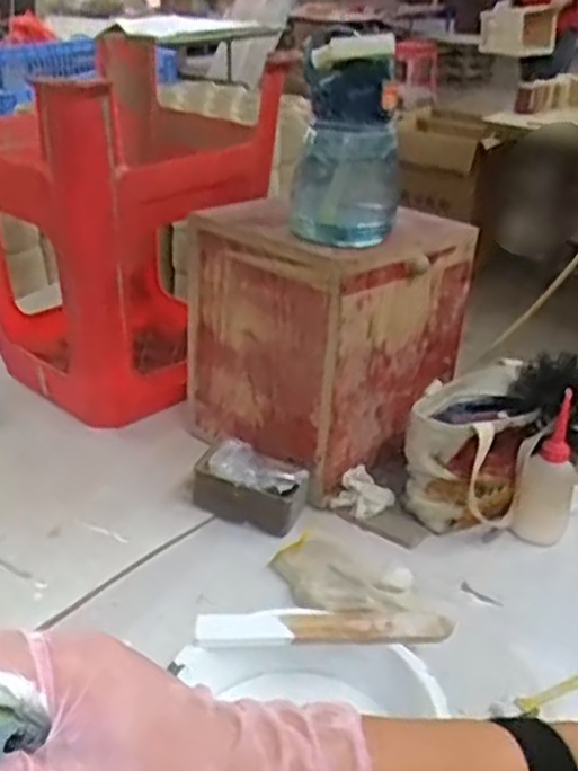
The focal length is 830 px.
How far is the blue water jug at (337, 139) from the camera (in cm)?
89.1
